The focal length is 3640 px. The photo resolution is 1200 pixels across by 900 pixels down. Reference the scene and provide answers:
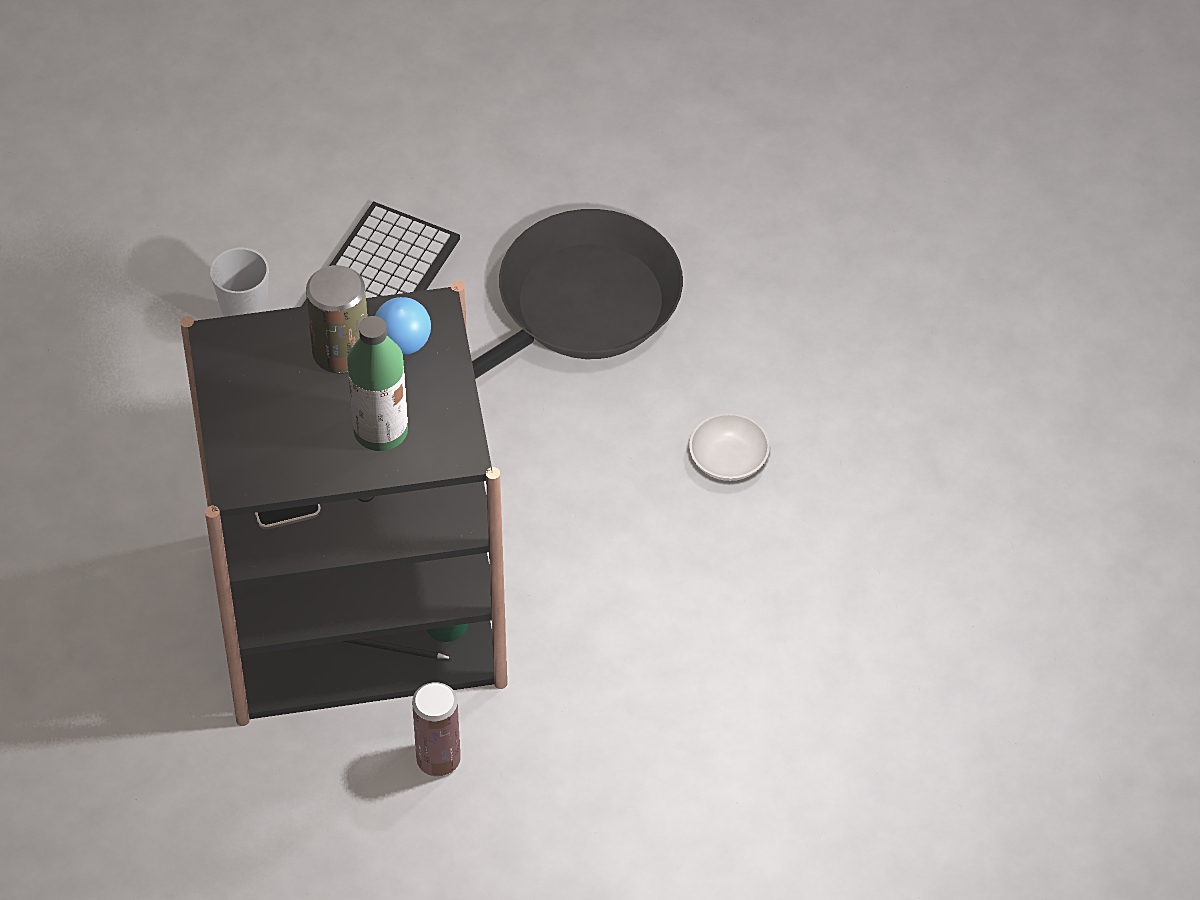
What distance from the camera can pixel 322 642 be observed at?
14.036 feet

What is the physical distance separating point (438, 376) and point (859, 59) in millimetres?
1125

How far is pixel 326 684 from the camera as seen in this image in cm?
440.0

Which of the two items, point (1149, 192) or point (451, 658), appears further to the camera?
point (1149, 192)

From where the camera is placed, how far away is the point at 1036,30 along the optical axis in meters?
5.047

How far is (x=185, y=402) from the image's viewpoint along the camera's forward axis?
4666 mm

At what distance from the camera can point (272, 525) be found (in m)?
4.183

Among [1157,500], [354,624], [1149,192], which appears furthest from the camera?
[1149,192]

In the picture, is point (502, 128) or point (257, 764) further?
point (502, 128)

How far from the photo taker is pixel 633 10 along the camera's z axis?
506.8 cm

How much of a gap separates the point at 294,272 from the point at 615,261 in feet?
1.389

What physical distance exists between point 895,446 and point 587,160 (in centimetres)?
61.8

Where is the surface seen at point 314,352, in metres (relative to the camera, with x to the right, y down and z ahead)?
(-0.325, -0.111, 4.133)

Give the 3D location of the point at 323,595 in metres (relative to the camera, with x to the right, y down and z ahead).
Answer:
(-0.327, 0.172, 4.305)

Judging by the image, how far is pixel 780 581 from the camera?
4.505 metres

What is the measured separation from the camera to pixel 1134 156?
4.913 metres

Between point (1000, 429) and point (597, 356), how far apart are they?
20.67 inches

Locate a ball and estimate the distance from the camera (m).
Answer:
(406,323), 4.109 m
